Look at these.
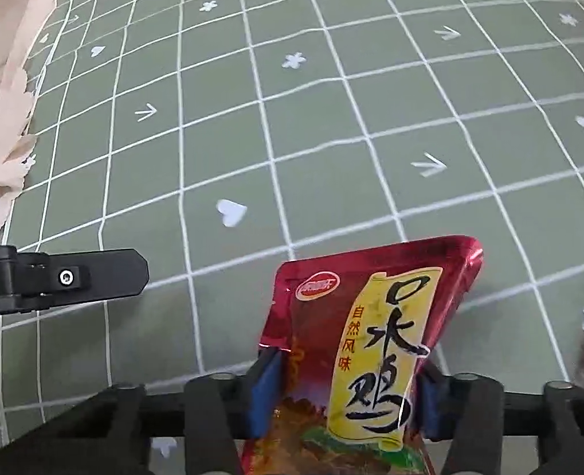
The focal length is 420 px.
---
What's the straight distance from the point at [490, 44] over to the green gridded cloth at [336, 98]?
Around 109 mm
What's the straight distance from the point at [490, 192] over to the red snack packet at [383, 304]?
Around 114 mm
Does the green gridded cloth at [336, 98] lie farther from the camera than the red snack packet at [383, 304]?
Yes
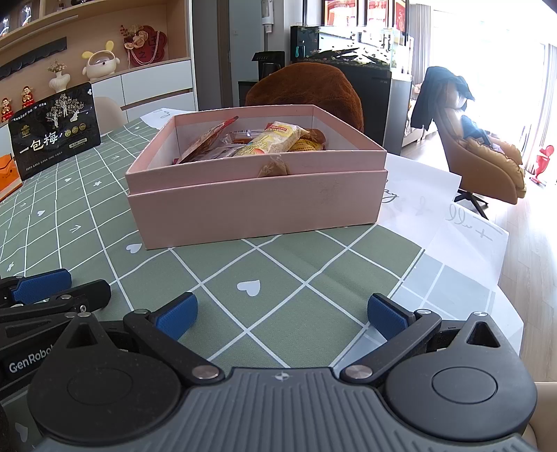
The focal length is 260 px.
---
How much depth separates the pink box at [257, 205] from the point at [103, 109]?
Around 514 mm
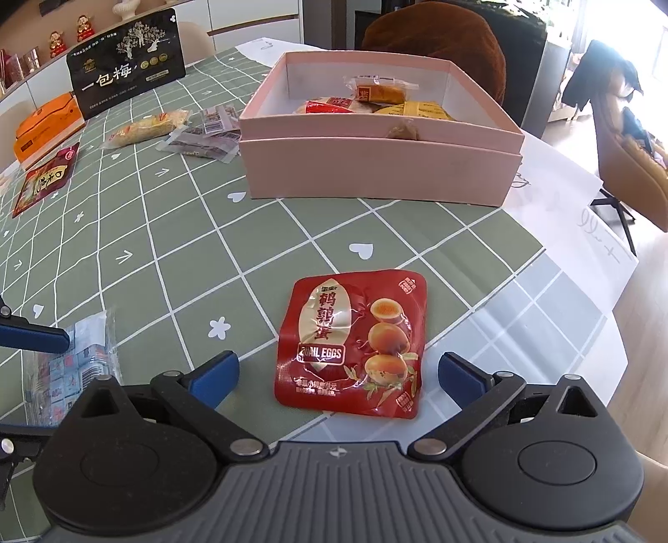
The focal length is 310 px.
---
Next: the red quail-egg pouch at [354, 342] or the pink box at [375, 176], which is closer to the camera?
The red quail-egg pouch
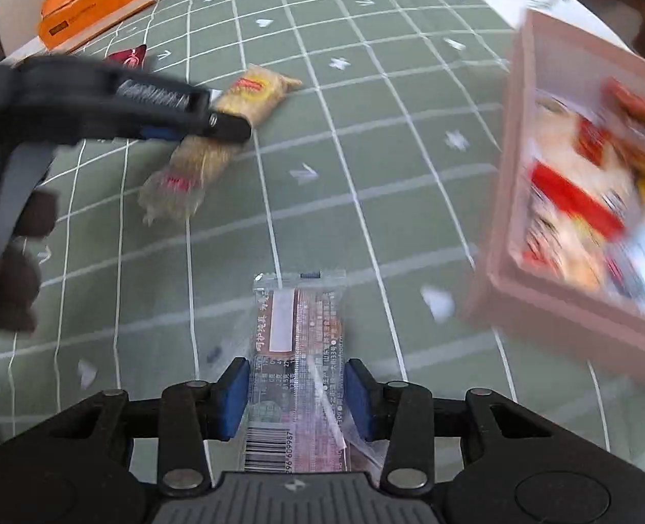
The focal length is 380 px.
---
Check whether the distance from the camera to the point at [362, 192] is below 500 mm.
Yes
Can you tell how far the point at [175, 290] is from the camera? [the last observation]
Around 204 mm
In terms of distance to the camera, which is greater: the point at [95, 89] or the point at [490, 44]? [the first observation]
The point at [95, 89]
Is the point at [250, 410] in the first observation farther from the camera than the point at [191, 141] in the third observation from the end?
No
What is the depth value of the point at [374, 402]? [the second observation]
Around 45 mm
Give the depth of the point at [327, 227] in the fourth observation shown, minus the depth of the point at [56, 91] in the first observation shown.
-91 mm
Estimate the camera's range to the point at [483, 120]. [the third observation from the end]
Around 2655 mm
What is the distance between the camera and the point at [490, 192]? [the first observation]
Around 189 mm
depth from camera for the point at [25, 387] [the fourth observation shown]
Around 188 mm
